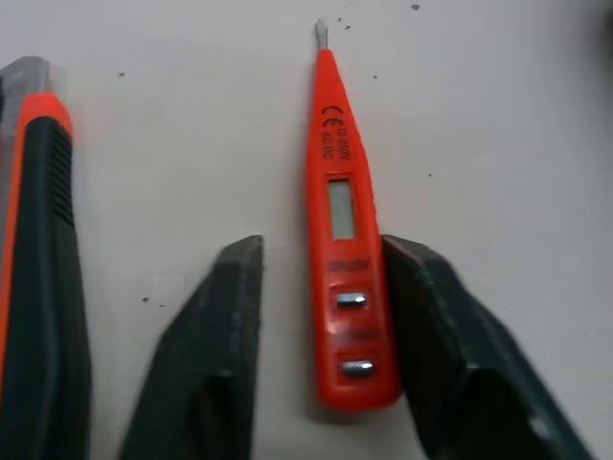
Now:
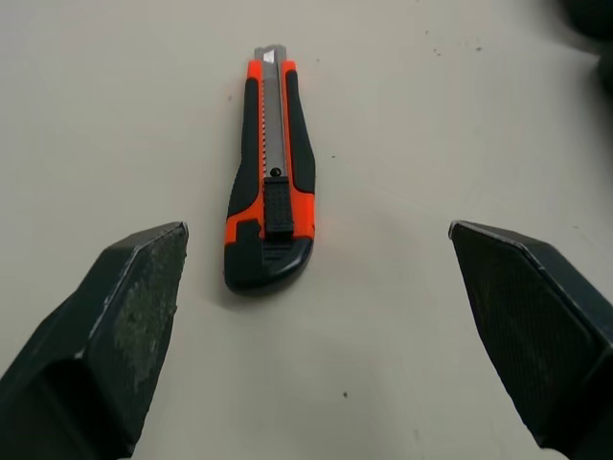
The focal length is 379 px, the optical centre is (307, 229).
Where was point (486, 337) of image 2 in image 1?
on the gripper
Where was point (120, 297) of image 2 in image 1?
on the gripper
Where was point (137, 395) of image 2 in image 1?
on the gripper
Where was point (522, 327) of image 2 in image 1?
on the gripper
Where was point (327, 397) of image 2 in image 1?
out of view
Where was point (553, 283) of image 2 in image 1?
on the gripper
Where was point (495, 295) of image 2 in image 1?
on the gripper
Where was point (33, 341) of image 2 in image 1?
on the gripper
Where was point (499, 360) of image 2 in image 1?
on the gripper
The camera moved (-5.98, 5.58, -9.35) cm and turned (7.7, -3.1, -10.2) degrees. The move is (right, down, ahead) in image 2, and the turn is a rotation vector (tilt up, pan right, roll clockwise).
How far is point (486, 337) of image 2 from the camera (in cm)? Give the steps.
In image 1: it moves with the camera, so can't triangulate
Estimated depth ~ 8.4 cm
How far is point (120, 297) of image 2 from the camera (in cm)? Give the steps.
In image 1: it moves with the camera, so can't triangulate
Estimated depth ~ 6.2 cm
